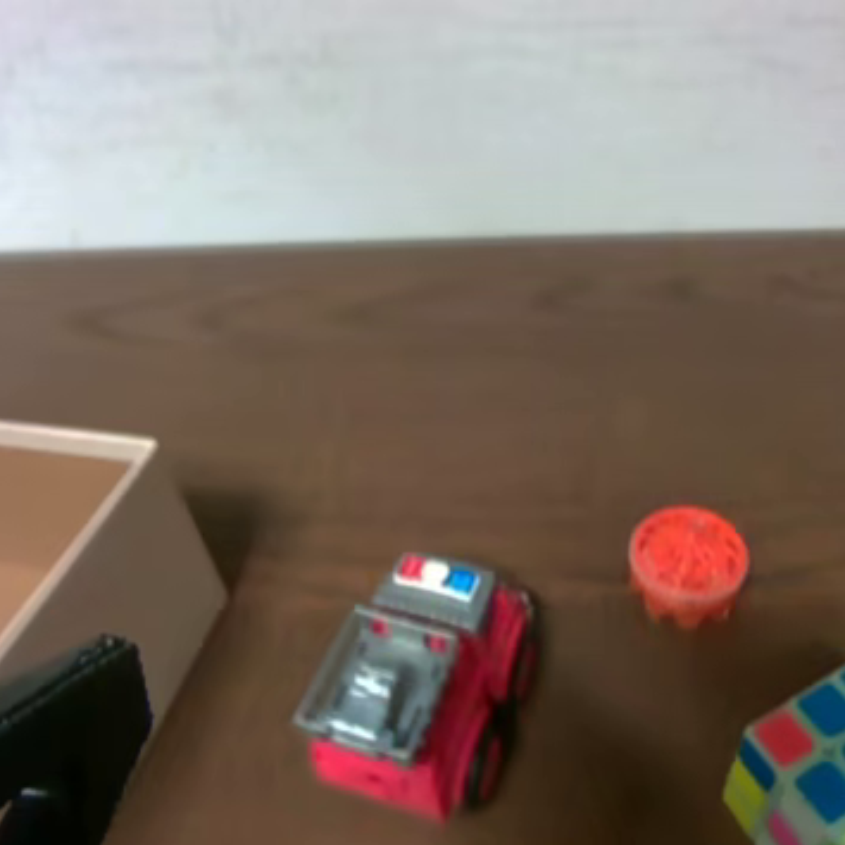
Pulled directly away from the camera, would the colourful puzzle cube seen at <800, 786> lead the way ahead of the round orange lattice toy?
no
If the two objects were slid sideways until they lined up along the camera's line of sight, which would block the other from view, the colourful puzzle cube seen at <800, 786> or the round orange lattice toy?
the colourful puzzle cube
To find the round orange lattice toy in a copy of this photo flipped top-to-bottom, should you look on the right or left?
right
